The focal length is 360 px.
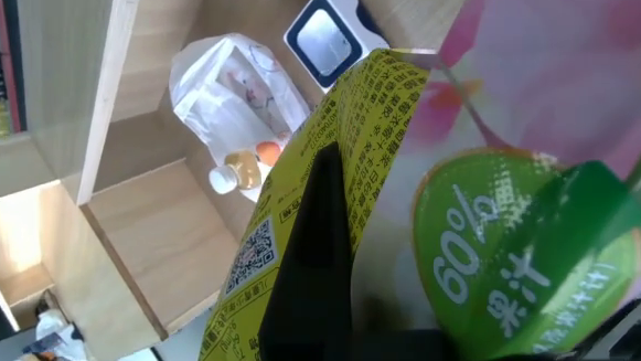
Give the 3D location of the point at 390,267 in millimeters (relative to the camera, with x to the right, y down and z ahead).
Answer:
(14, 17, 71)

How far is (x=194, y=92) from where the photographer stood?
0.57 metres

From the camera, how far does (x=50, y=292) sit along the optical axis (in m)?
1.32

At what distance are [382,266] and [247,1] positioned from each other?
2.005 ft

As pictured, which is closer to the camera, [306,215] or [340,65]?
[306,215]

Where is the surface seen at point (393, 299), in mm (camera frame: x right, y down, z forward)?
(14, 23, 70)

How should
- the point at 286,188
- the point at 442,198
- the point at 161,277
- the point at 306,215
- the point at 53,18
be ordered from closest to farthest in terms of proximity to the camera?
the point at 442,198, the point at 306,215, the point at 286,188, the point at 53,18, the point at 161,277

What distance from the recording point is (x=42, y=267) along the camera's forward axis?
1.25 m

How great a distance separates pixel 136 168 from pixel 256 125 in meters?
0.35

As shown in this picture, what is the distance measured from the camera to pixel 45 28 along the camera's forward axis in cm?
46.7

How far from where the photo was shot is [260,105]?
25.52 inches

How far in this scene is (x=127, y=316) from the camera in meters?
0.82

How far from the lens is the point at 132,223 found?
793mm

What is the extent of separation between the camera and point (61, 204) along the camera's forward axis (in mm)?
813

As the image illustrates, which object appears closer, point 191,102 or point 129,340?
point 191,102

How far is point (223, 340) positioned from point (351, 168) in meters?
0.06

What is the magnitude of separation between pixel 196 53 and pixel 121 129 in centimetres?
39.6

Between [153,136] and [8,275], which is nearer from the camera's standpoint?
[153,136]

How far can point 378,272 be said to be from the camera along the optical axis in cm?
7.3

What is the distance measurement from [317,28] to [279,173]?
364 millimetres

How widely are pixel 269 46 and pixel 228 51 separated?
71 millimetres

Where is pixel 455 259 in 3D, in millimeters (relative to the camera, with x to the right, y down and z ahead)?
(22, 13, 59)

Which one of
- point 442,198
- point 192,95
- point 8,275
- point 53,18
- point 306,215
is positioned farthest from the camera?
point 8,275
